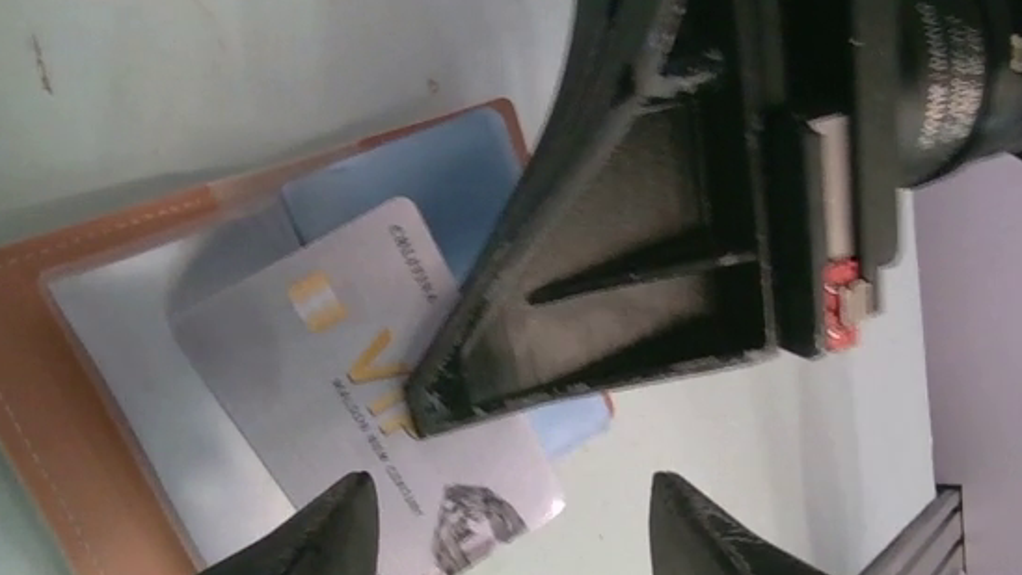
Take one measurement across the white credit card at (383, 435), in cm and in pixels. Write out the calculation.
Real span ≈ 8.2 cm
Opposite edges: (288, 257), (458, 573)
Span in the image = √((458 - 288)² + (573 - 257)²) = 359 px
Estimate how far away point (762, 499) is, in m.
0.390
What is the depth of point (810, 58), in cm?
15.9
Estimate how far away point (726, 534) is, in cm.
10.9
